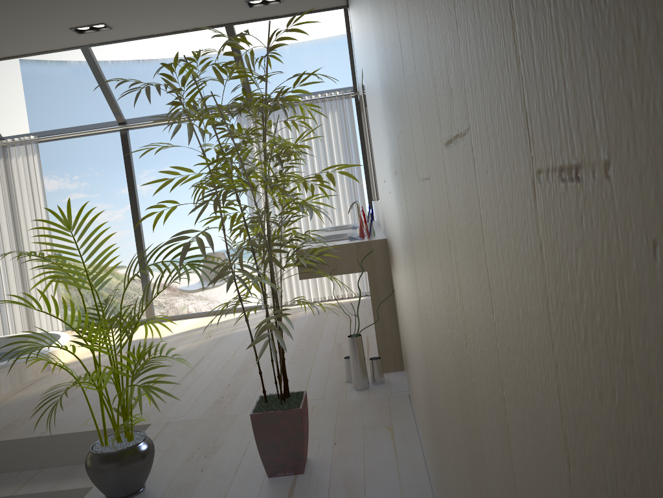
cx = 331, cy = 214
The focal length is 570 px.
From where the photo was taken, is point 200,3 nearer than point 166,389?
No

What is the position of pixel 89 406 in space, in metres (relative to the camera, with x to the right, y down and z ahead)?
(-0.94, 0.74, 2.22)

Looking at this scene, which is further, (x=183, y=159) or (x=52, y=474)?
(x=183, y=159)

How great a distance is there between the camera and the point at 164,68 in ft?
52.2

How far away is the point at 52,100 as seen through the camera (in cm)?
1469

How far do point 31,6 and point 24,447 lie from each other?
310cm

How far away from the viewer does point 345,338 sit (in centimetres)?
426

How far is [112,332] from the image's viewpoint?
6.85 feet

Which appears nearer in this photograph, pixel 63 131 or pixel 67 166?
pixel 63 131

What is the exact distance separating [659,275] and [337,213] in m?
5.61

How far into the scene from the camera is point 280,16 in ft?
17.1

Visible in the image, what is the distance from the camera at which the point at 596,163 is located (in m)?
0.27

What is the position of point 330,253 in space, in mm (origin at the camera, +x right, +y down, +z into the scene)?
(-6, 227, 3314)

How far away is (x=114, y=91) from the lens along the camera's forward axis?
15445 mm

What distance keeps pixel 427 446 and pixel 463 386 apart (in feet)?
4.04

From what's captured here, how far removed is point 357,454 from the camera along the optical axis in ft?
7.64

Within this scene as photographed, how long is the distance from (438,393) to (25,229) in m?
5.85

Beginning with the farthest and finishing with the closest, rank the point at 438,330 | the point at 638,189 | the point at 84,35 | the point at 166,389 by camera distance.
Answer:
the point at 84,35 > the point at 166,389 > the point at 438,330 > the point at 638,189

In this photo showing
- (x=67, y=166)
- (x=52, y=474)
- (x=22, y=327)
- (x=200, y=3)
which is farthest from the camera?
(x=67, y=166)

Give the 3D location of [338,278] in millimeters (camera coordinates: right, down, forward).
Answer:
(76, 652, 5854)

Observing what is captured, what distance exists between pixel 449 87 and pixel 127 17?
4732 mm

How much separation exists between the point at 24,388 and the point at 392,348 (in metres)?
2.67

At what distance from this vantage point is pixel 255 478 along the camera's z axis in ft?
7.32
